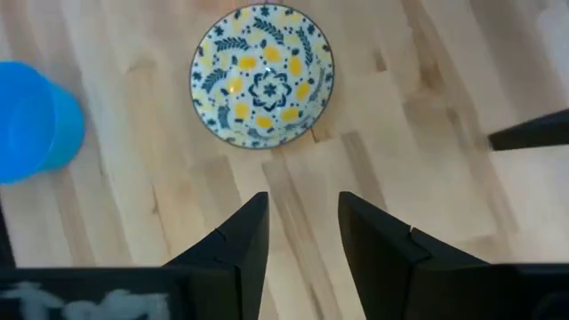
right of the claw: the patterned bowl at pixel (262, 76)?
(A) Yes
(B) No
B
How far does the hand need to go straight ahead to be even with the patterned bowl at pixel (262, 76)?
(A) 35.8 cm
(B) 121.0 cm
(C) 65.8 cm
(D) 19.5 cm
D
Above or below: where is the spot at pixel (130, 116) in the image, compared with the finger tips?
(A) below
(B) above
B
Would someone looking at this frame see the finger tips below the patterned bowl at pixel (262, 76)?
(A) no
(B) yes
B
